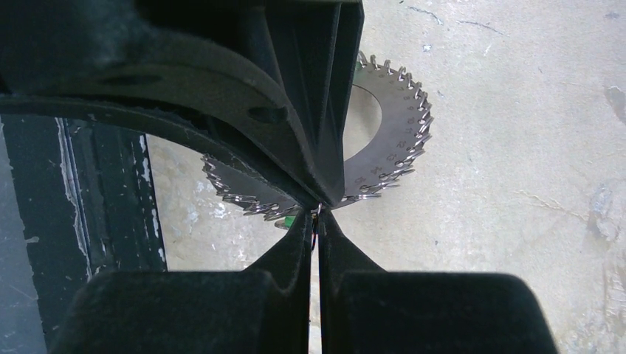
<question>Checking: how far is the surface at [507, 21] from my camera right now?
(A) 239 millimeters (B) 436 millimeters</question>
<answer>(A)</answer>
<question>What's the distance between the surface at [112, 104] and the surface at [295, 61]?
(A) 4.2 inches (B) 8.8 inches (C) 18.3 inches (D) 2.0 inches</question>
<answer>(D)</answer>
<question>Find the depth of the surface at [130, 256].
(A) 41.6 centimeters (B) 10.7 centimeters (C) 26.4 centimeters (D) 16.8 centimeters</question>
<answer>(C)</answer>
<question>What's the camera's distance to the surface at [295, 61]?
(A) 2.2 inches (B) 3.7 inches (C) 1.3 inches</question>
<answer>(B)</answer>
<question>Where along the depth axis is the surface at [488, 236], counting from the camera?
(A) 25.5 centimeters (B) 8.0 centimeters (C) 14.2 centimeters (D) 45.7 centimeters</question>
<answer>(A)</answer>
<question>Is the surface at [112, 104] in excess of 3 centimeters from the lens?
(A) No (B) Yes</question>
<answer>(B)</answer>
